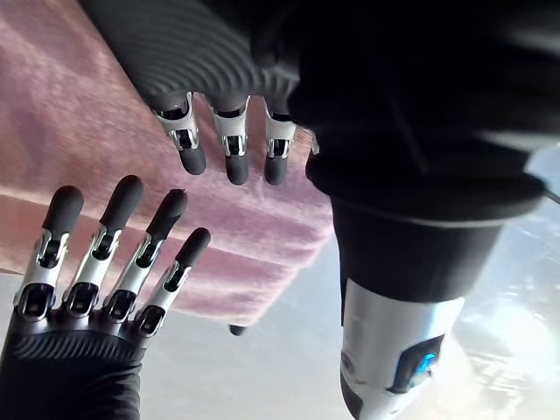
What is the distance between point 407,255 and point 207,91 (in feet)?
0.25

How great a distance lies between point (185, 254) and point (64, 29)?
0.435ft

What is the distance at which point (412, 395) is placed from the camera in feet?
0.31

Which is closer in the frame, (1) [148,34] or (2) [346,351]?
(1) [148,34]

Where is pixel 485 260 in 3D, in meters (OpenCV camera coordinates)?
(0.050, 0.011, 0.066)

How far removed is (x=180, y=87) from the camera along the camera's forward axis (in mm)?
80

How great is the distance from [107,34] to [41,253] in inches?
4.67

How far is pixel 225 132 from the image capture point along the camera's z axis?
147 millimetres

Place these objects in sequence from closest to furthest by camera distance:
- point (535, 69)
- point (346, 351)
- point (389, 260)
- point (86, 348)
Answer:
point (535, 69), point (389, 260), point (346, 351), point (86, 348)

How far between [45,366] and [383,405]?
144 millimetres

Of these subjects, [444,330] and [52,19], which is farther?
[52,19]

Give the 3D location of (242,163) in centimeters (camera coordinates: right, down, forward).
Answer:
(-2.8, -3.4, 16.6)

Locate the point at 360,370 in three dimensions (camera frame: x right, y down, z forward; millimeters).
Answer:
(26, 55, 93)

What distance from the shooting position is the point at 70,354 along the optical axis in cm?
11.9

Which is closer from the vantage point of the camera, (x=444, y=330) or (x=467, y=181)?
(x=467, y=181)

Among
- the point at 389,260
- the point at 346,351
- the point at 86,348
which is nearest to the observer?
the point at 389,260

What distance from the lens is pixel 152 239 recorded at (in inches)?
6.31

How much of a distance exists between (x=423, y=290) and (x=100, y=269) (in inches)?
6.48

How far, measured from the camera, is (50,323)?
0.12 meters

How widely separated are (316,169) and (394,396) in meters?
0.09

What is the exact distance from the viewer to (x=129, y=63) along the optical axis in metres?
0.07

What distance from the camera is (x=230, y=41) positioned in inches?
2.45

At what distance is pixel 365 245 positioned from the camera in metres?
0.07
